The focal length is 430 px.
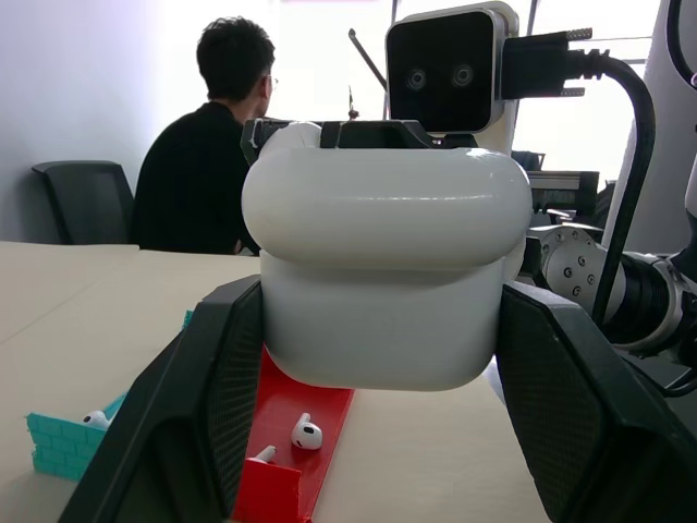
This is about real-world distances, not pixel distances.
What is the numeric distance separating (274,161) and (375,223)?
0.90 inches

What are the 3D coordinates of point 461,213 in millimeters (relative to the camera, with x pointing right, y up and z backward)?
(19, 9, -73)

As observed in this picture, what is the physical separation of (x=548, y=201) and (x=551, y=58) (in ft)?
0.17

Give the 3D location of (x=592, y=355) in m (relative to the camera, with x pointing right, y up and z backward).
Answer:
(0.037, -0.014, -0.064)

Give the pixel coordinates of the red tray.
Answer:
(293, 463)

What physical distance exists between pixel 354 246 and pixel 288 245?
0.01 m

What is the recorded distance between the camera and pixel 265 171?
80 mm

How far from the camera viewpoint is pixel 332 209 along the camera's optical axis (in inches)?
2.94

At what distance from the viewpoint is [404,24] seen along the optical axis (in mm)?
165

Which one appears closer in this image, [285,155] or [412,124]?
[285,155]

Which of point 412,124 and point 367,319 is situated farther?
point 412,124

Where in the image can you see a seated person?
[207,175]

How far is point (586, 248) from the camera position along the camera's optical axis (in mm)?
243

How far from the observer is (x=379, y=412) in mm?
319

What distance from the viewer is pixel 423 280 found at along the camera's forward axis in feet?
0.27

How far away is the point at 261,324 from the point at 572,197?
4.48 inches

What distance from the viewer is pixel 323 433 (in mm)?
285

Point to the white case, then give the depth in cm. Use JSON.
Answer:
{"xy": [387, 284], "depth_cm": 8.3}

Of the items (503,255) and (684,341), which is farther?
(684,341)

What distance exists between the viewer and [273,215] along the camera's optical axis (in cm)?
7.7
